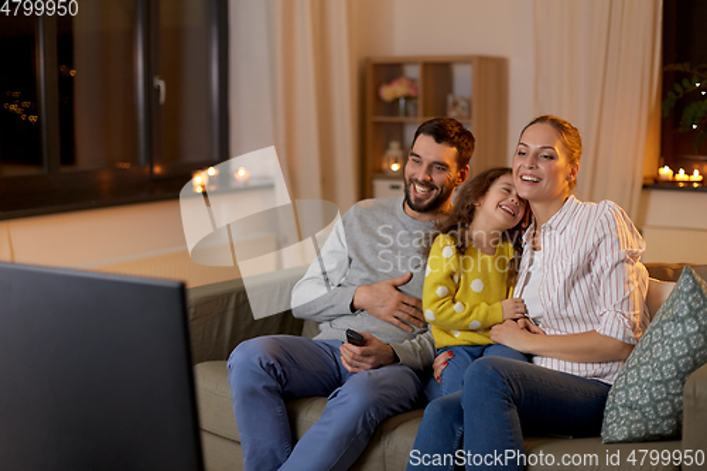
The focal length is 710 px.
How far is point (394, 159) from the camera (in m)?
4.25
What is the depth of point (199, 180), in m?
3.56
